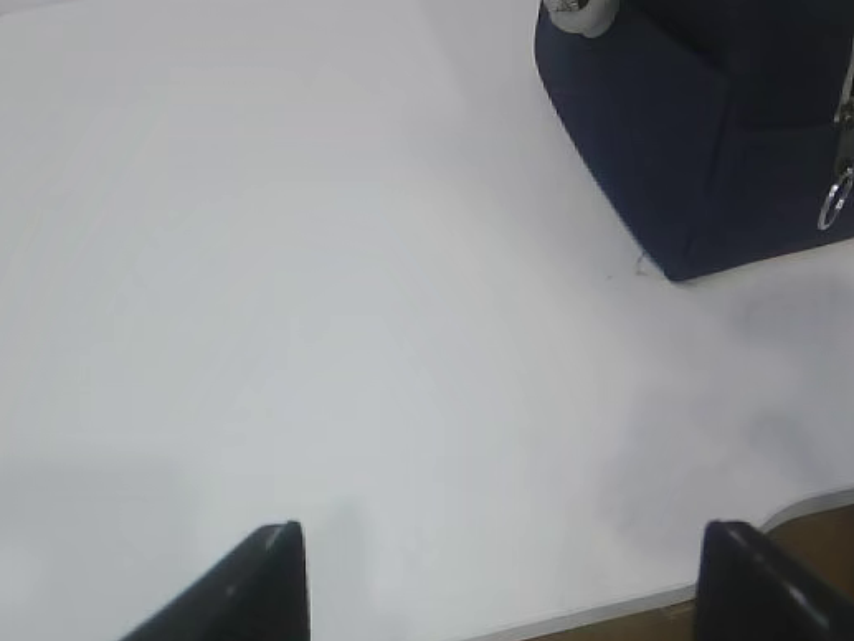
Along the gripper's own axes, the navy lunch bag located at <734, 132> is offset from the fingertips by 4.0 in to the right, 1.6 in up and 10.2 in forward.
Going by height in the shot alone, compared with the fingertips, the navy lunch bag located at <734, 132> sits higher.
